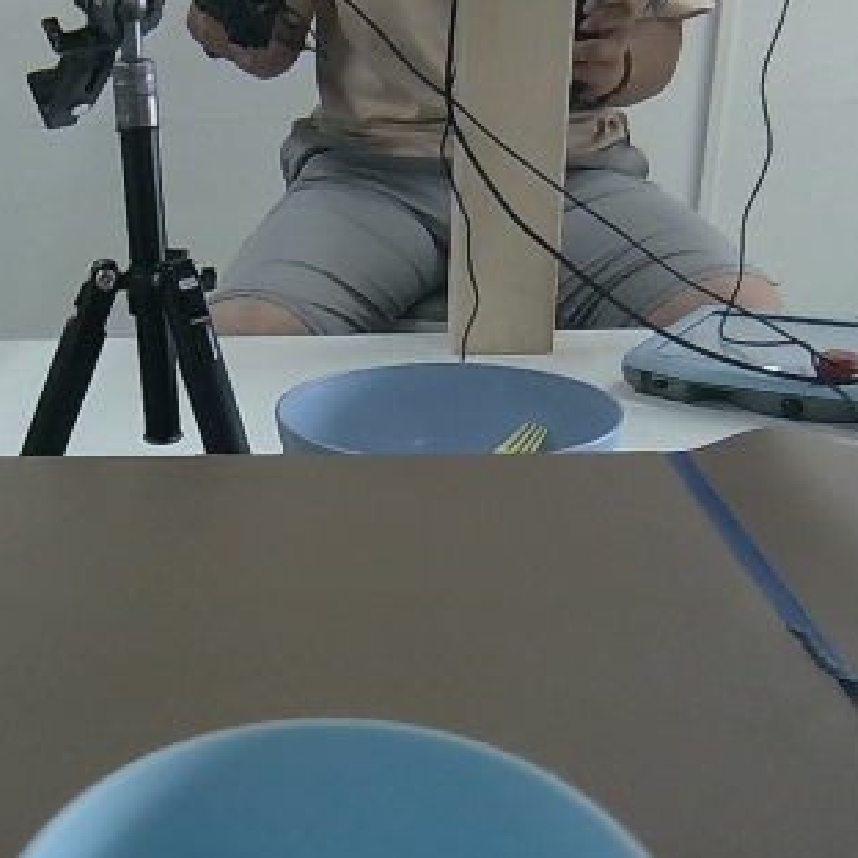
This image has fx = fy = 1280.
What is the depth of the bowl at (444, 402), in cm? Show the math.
Physical size ≈ 19.5 cm
Edges: (279, 407), (620, 407)
Size in pixels = 620 − 279 = 341 px
Distance from the camera = focal length × physical size ÷ size in pixels = 1280 × 19.5 ÷ 341 = 73.2 cm
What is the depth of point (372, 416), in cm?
79.7
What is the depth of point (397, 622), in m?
0.470
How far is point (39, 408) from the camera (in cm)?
70.7
